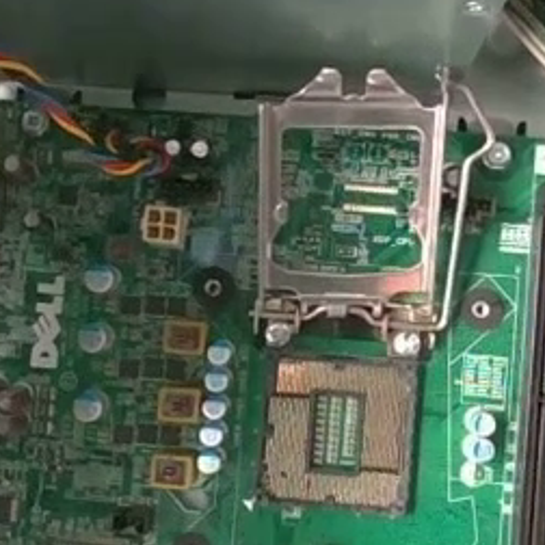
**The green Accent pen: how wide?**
There isn't a green Accent pen in this view.

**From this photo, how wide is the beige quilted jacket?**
I can't spot any beige quilted jacket.

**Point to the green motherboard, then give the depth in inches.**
<104, 411>, 9.4 inches

